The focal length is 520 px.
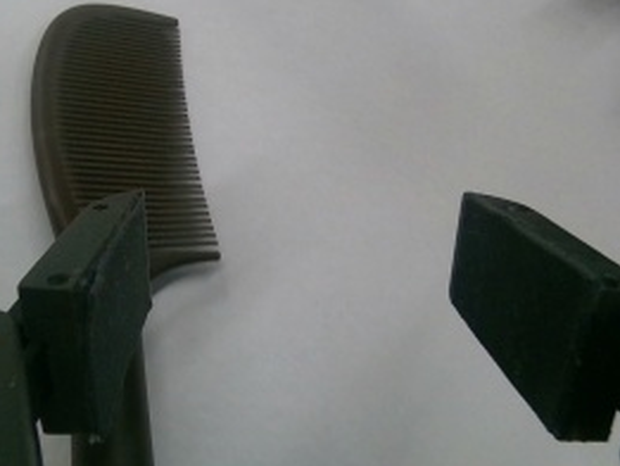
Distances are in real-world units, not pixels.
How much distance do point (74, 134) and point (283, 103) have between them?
83mm

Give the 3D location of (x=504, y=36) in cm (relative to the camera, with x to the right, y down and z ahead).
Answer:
(10.4, -10.6, 29.0)

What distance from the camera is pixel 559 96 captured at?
285mm

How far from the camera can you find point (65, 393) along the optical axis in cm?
6.9

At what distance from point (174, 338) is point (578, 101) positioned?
25.3 centimetres

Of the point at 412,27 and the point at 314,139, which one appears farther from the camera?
the point at 412,27

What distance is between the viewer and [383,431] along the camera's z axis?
0.162 metres

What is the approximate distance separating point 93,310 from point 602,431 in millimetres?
74

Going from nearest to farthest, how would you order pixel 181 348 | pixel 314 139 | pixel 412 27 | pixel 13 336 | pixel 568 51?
pixel 13 336, pixel 181 348, pixel 314 139, pixel 412 27, pixel 568 51

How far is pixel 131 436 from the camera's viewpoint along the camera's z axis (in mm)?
117

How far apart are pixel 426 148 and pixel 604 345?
15.9cm

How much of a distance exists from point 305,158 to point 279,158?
0.43 inches

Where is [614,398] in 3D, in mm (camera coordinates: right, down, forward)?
(42, 23, 78)

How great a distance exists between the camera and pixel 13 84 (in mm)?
159

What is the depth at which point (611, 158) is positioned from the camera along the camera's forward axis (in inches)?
10.99

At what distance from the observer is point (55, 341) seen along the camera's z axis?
0.219 feet

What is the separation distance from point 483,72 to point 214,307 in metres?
0.191

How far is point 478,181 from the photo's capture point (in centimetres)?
23.1

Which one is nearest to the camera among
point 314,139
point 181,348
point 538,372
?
point 538,372

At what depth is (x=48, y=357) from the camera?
0.067 m

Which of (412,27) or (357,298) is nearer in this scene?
(357,298)

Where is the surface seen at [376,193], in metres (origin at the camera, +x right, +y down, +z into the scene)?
(0.025, -0.015, 0.204)

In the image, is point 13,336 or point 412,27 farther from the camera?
point 412,27
